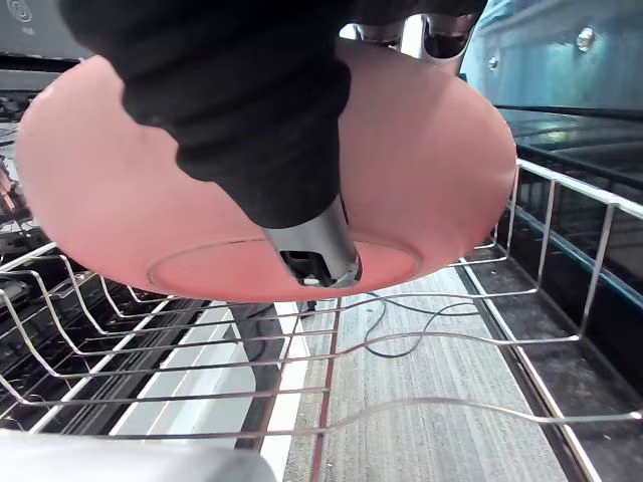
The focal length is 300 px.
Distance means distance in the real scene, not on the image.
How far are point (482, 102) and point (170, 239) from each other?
11.2cm

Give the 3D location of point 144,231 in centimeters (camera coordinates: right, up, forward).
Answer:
(-5.5, 0.7, 9.8)

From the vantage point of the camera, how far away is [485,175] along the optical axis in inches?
4.22

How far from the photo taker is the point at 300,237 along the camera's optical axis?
79 mm

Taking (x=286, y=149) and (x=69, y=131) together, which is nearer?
(x=286, y=149)

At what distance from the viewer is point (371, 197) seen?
0.100m

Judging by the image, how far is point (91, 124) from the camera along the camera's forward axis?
80 millimetres

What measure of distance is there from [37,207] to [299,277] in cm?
9.1

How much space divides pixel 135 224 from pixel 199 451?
0.072m

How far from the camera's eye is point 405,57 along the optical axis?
81mm

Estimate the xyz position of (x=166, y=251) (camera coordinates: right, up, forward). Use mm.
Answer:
(-51, 1, 105)

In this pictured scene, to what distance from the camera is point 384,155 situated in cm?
9.2

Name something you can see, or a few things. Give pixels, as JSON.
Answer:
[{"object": "rack wires", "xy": [403, 350]}]

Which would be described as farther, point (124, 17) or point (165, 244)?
point (165, 244)

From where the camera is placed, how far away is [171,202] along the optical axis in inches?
3.55

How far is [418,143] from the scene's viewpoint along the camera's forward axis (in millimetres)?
93

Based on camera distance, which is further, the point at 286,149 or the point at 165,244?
the point at 165,244

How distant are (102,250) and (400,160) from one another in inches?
4.16
